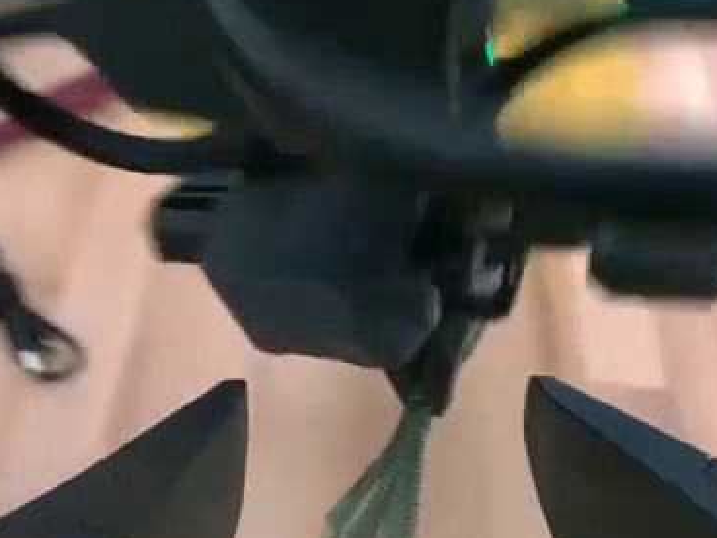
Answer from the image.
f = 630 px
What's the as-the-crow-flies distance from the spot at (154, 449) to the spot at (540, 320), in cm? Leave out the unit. 28.7
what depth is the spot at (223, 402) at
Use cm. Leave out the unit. 9.0
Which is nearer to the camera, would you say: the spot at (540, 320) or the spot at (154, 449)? spot at (154, 449)
